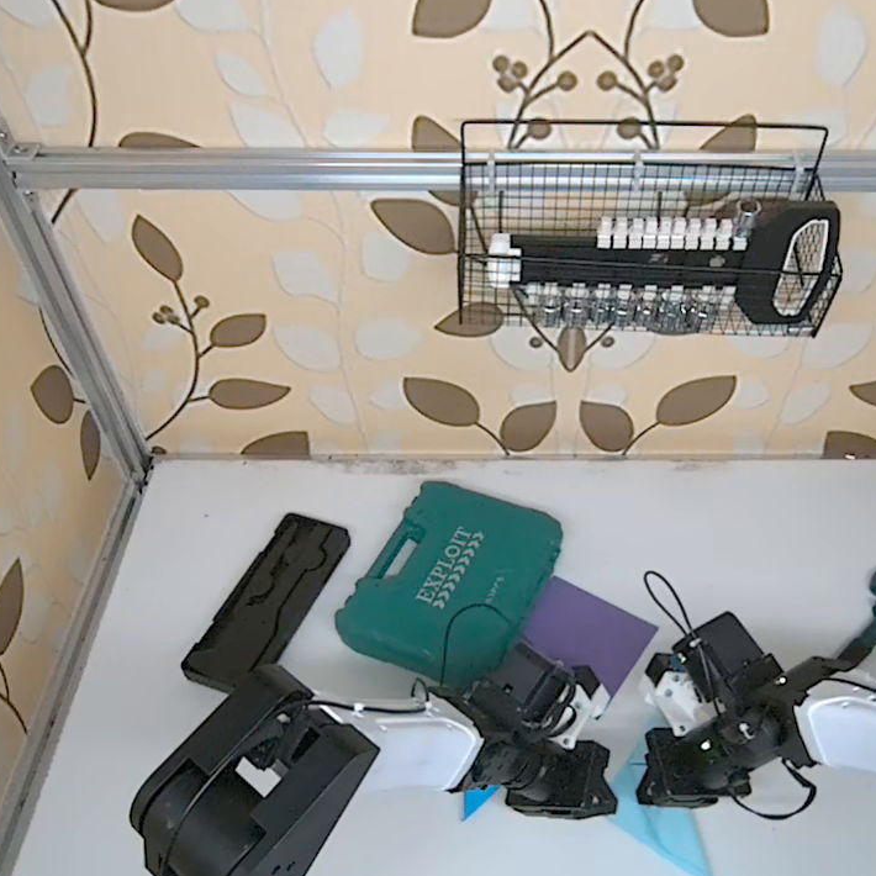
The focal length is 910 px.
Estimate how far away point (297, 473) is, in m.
1.232
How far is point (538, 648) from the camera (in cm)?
78.5
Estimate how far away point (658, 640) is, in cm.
104.8
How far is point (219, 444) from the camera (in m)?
1.265
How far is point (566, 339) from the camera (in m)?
1.125
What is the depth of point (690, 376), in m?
1.165
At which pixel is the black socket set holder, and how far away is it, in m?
(771, 260), 0.856 m
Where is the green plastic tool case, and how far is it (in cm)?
(454, 590), 103.6 cm
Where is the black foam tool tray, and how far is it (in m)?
(251, 634), 1.036 m
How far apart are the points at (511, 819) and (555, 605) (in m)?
0.296
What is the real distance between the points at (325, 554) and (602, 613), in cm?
34.3
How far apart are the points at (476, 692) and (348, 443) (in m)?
0.574
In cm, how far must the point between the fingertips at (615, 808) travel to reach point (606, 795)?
2.5
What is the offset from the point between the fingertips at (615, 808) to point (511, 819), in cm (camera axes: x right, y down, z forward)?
-10.4, 0.1, -3.5
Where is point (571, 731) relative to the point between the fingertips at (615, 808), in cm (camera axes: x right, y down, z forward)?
-4.7, -8.8, -5.0
